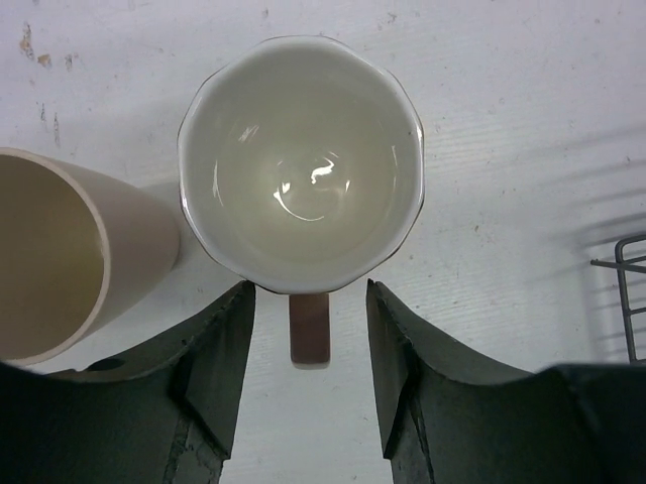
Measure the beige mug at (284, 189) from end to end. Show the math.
Physical size ≈ 8.0 cm
Endpoints: (233, 270), (368, 60)
Size in pixels = √((368 - 233)² + (270 - 60)²) = 250 px
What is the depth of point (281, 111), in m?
0.153
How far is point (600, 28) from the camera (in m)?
0.231
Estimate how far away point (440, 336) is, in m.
0.093
